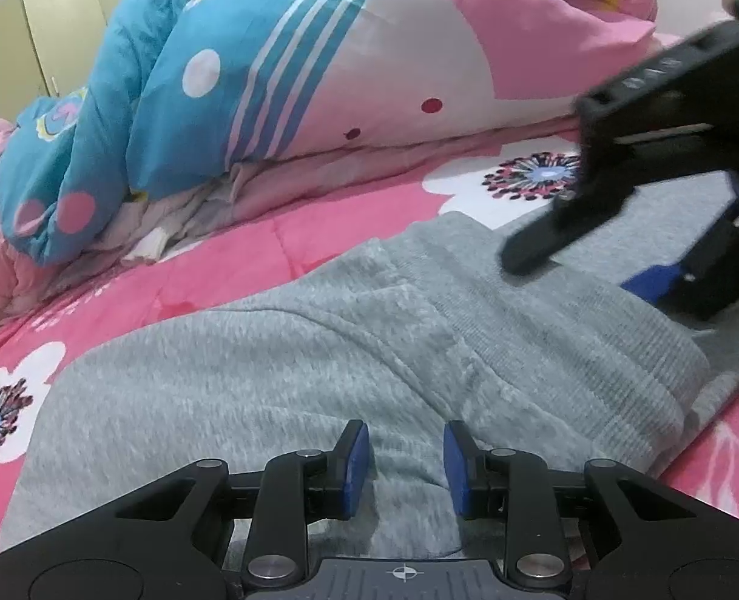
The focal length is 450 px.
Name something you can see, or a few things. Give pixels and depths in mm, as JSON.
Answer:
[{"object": "fuzzy grey garment", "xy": [295, 354], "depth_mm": 191}, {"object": "pink floral quilt", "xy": [283, 245], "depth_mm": 440}]

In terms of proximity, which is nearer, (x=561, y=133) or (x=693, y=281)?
(x=693, y=281)

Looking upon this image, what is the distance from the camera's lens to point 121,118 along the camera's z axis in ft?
1.642

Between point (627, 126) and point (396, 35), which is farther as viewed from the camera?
point (396, 35)

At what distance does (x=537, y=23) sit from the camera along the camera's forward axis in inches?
15.02

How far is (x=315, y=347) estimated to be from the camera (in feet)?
0.625

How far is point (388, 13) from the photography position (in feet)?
1.261

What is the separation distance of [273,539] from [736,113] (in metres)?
0.175

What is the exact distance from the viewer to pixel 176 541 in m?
0.063

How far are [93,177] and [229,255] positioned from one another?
0.827 feet

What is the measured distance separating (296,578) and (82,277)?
0.698m

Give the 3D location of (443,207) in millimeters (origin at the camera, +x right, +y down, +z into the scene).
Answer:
(67, -86, 409)

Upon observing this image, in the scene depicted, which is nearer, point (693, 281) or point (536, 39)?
point (693, 281)

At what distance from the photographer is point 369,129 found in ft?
1.571

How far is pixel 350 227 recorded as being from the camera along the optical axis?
42.7 cm

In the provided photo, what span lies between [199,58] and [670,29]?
1.744m

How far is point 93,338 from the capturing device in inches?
15.93

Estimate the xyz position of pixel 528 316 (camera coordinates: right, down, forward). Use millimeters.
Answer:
(56, 5, 154)
